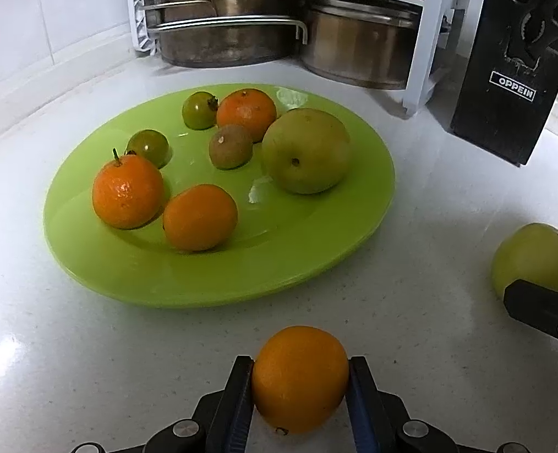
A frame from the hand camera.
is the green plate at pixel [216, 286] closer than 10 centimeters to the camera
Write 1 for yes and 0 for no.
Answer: 0
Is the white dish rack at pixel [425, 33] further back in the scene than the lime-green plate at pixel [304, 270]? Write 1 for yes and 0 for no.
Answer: 1
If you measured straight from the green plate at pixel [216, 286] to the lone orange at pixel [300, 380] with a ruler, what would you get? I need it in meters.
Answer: Approximately 0.059 meters
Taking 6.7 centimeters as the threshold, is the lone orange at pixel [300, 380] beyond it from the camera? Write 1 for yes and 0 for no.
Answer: 1
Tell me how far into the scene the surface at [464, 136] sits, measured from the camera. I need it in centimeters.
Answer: Approximately 27.1 centimeters
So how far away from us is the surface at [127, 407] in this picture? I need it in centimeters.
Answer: Approximately 11.4 centimeters
